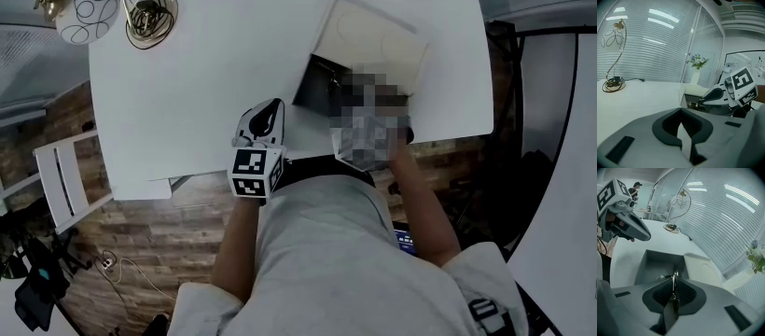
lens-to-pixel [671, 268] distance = 19 cm
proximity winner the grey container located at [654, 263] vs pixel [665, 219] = the grey container located at [654, 263]
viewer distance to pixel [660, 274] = 15 cm
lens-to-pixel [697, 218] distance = 47 cm
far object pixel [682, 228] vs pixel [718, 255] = pixel [682, 228]
